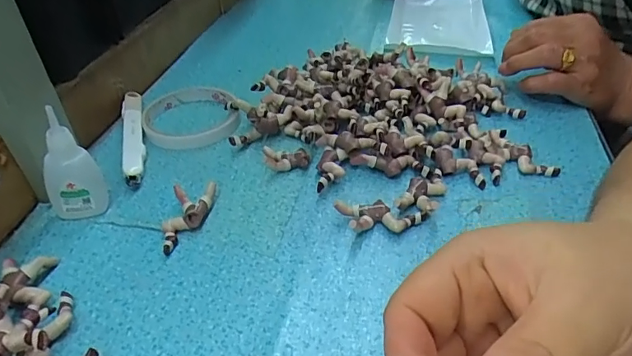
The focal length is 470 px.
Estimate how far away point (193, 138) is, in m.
0.411
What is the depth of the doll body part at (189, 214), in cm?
31.1
